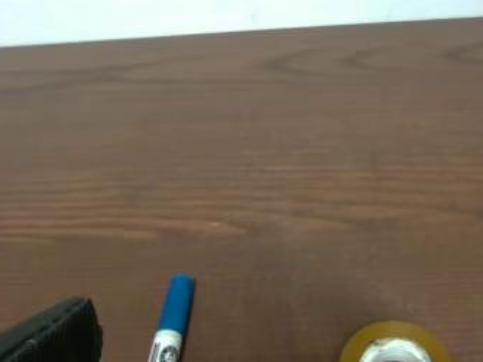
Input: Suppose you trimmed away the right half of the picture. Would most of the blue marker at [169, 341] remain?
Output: yes
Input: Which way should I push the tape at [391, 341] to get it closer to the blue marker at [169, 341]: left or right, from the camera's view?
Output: left
